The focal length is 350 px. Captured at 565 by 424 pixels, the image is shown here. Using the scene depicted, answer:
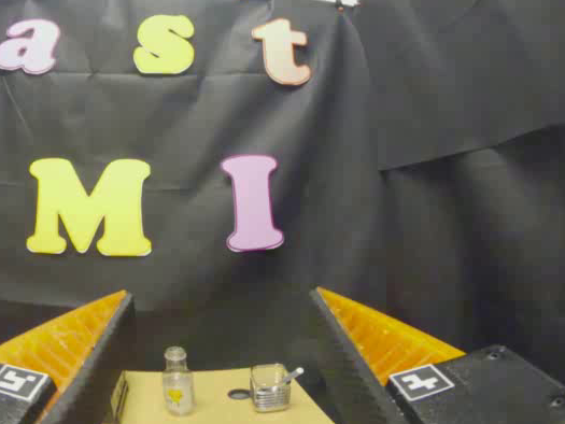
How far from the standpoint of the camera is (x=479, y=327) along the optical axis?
0.739 metres

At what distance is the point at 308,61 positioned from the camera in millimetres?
1127

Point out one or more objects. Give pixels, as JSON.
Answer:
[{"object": "wire holder", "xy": [268, 387]}, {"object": "small glass bottle", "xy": [174, 381]}]

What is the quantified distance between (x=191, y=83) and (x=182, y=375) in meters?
0.923

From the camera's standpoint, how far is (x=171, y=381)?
595 millimetres

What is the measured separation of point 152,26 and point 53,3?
388 millimetres

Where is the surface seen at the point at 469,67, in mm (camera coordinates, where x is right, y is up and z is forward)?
(522, 398, 746)

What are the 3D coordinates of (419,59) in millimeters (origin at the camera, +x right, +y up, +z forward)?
(448, 504, 915)

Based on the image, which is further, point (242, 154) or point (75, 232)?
point (242, 154)

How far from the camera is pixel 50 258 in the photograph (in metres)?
0.788

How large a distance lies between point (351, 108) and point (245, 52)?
43.1cm

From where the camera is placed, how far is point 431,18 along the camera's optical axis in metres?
0.828

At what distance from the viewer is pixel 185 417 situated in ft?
2.007

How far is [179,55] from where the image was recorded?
0.971 meters

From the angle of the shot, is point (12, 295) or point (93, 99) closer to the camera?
point (12, 295)

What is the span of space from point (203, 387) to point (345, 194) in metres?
0.781

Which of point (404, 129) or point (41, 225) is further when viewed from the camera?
point (404, 129)

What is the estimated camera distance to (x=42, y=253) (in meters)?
0.779
